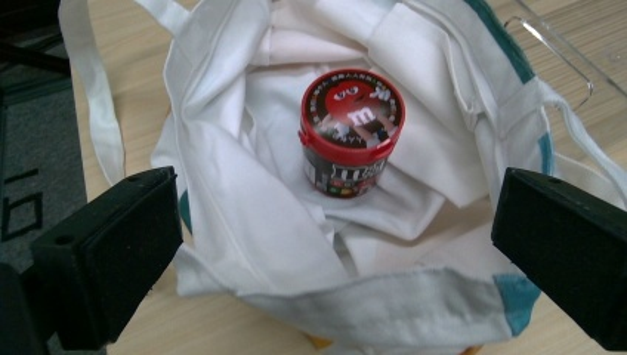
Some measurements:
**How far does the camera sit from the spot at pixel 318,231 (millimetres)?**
193mm

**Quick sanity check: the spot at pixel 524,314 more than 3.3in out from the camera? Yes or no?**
yes

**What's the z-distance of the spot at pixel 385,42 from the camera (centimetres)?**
27.0cm

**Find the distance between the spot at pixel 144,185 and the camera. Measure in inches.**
3.1in

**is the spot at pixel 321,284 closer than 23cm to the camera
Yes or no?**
yes

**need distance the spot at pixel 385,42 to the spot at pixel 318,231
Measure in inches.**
6.9in

